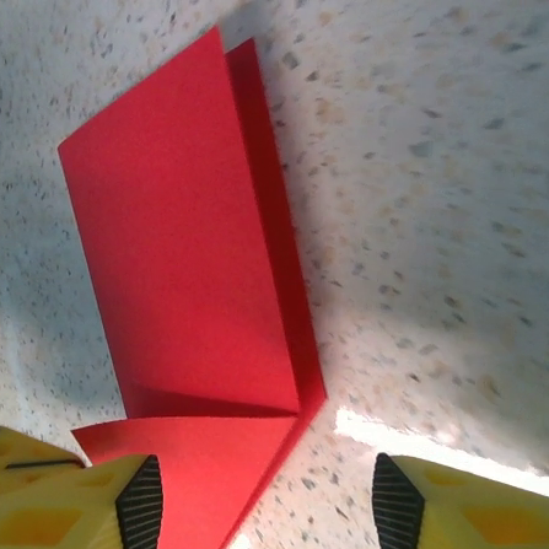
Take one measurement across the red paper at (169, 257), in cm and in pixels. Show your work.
Actual size ≈ 14.7 cm
Opposite edges: (137, 86), (224, 545)
Size in pixels = √((224 - 137)² + (545 - 86)²) = 467 px
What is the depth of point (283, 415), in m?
0.128
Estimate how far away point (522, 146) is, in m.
0.089
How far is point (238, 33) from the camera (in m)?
0.124
